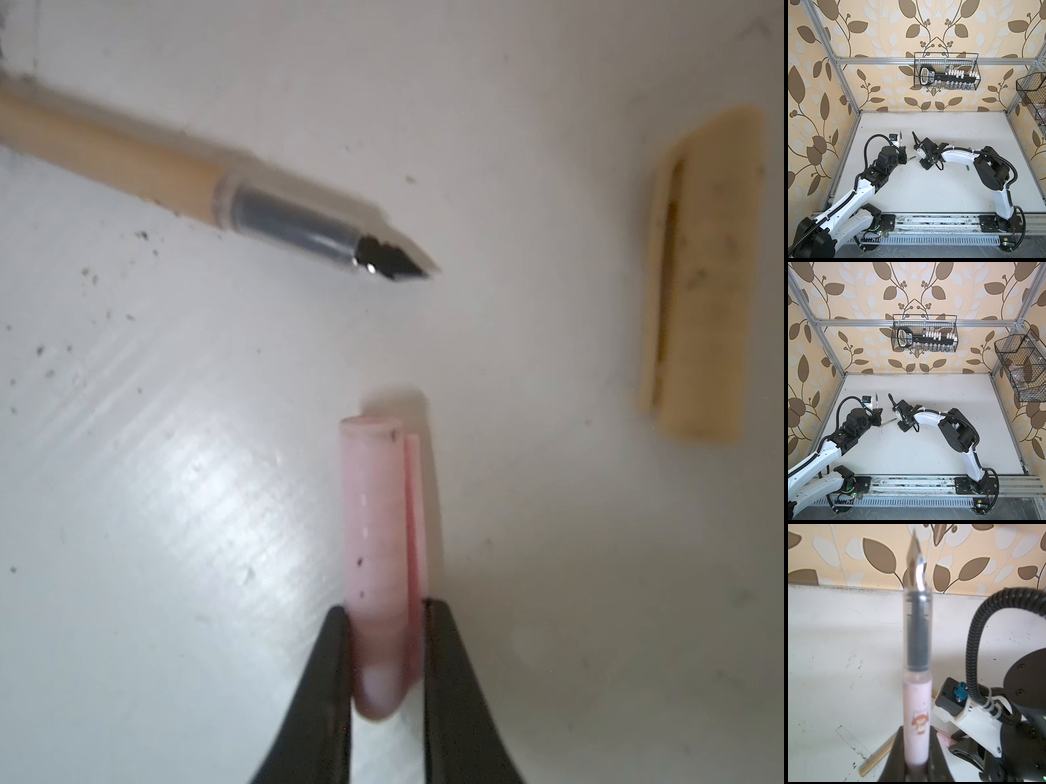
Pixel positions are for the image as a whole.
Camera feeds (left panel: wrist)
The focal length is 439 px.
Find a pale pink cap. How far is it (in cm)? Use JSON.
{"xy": [372, 516], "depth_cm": 8.6}
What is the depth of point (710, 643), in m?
0.094
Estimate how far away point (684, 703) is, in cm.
9.5
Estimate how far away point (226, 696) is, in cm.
10.3
